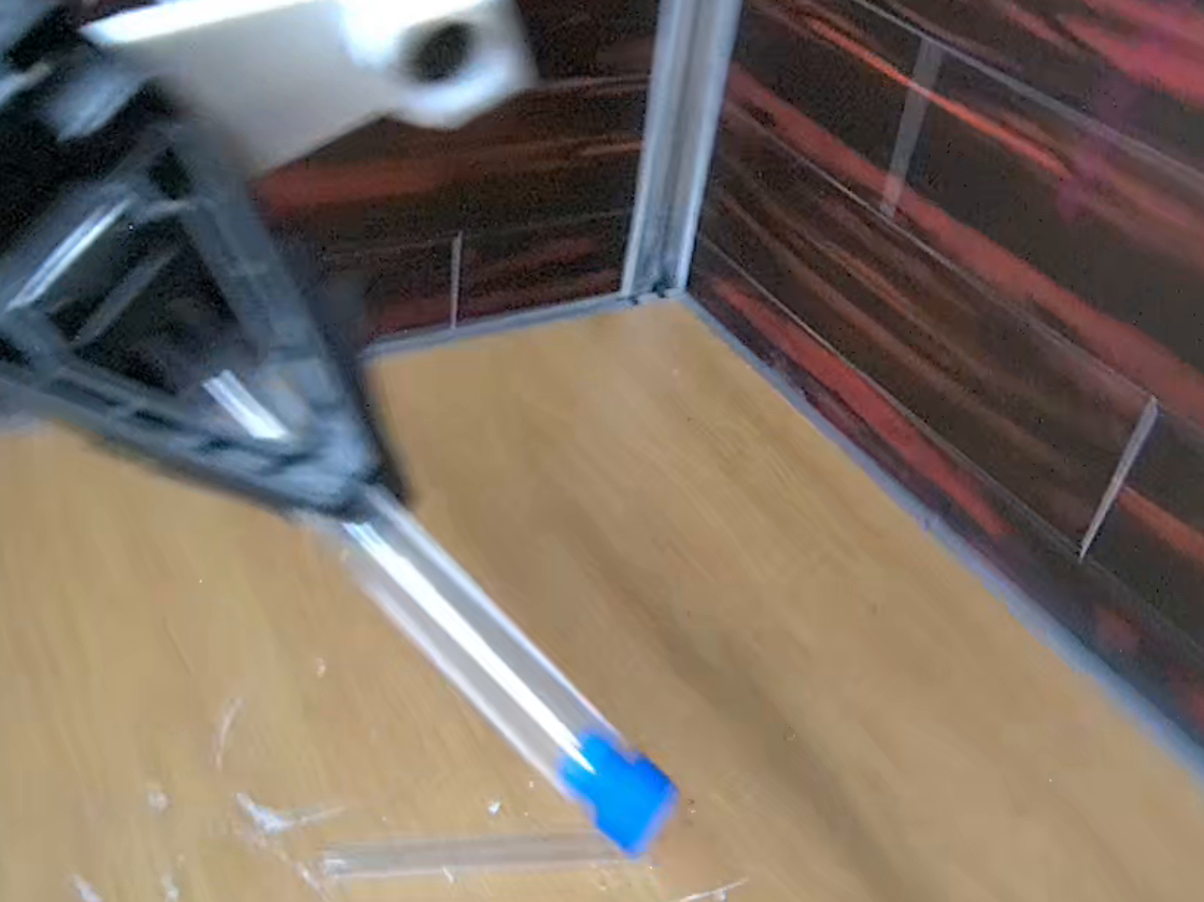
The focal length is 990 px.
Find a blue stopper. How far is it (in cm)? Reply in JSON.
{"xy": [615, 783], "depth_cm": 18.7}
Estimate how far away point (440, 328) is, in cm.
83.1
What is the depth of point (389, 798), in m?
0.47
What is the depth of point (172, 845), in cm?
44.0
